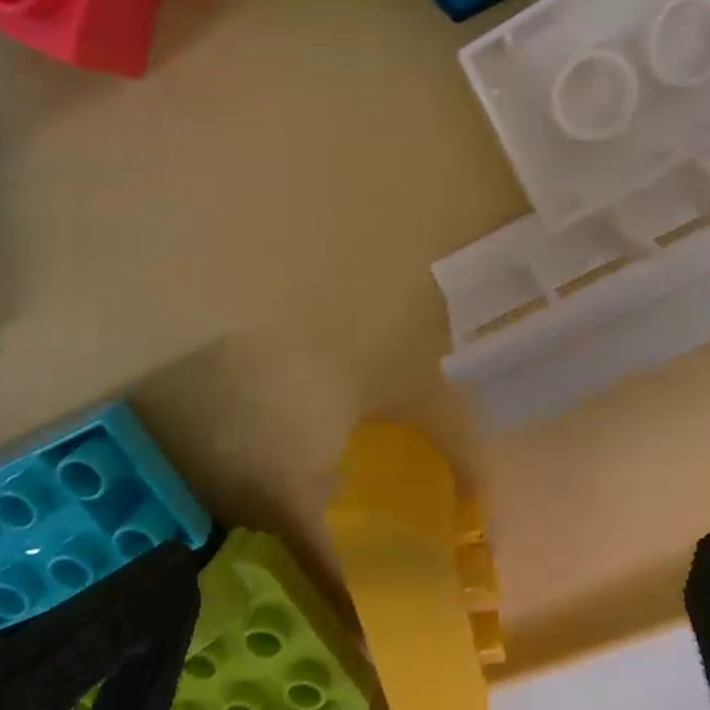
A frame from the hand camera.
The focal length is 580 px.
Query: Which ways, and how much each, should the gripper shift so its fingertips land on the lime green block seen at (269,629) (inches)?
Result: left: 1.4, then down: 1.1, then forward: 0.5
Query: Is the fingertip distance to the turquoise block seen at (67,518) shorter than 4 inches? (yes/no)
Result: Yes.
